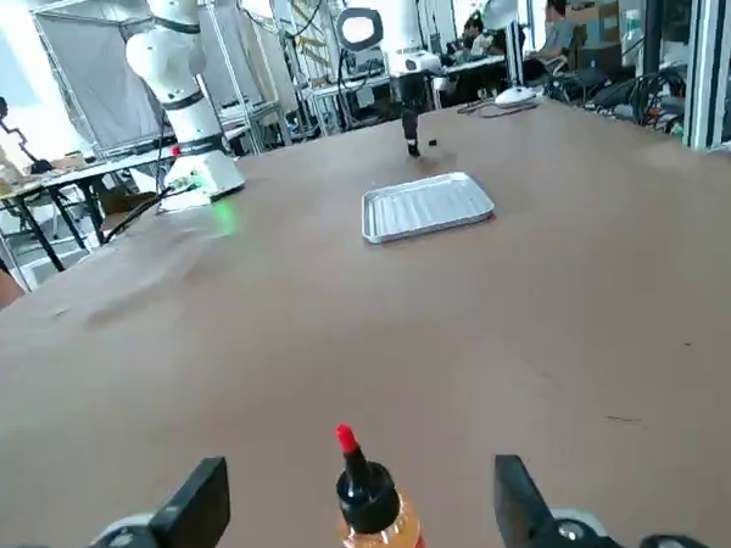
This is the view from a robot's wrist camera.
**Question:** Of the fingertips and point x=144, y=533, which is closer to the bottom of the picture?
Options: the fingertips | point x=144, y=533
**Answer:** point x=144, y=533

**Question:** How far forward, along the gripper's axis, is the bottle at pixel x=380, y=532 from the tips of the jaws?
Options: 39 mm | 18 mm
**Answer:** 18 mm

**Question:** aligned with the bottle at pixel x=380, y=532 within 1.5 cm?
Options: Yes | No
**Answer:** No

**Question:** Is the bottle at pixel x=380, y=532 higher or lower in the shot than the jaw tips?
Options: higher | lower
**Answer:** lower

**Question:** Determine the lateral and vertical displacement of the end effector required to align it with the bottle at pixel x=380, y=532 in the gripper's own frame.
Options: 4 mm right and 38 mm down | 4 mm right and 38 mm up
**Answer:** 4 mm right and 38 mm down

